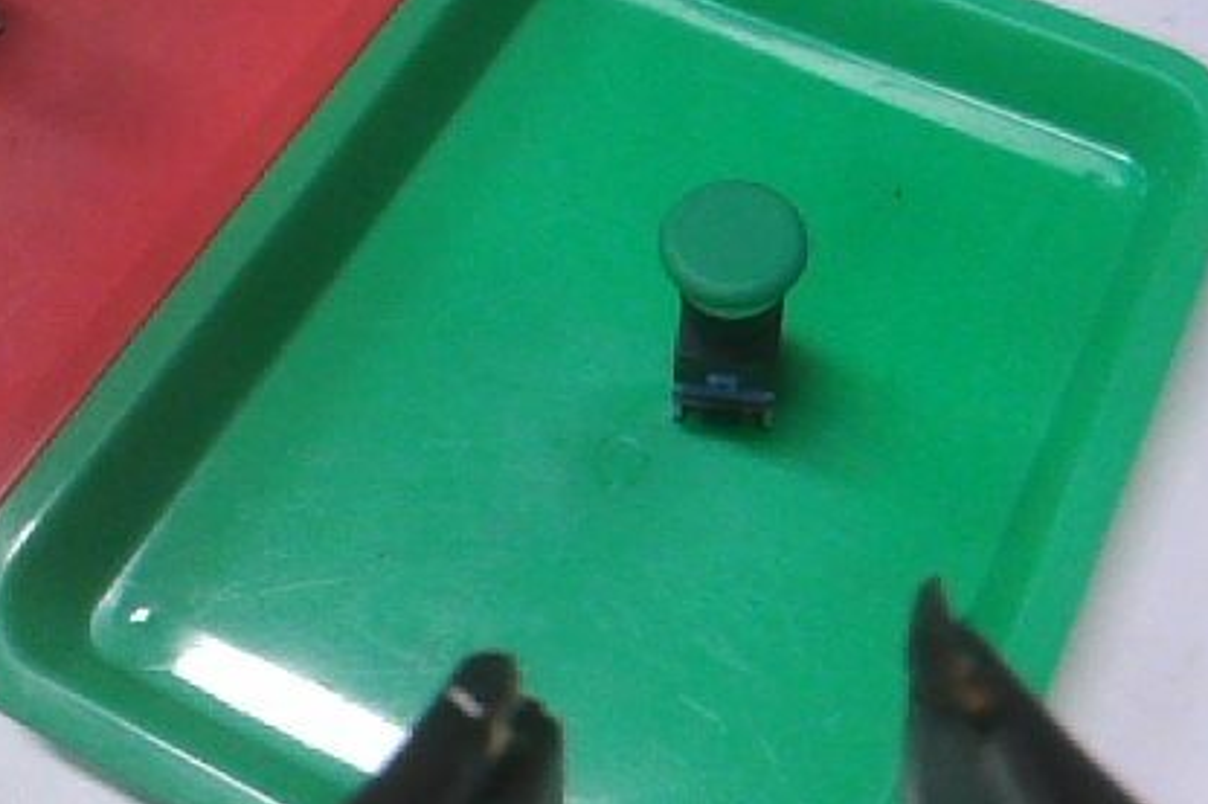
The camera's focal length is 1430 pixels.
Across the image, toward the green button, which way does the green tray at pixel [387, 451] need to go? Left or right?
1: left
2: right
2: right
Is the green button wider than 1 cm in width?
1: Yes
2: No
1: Yes
Compared with the green tray at pixel [387, 451], is the green button down or up in the picture?
1: down
2: up
2: up
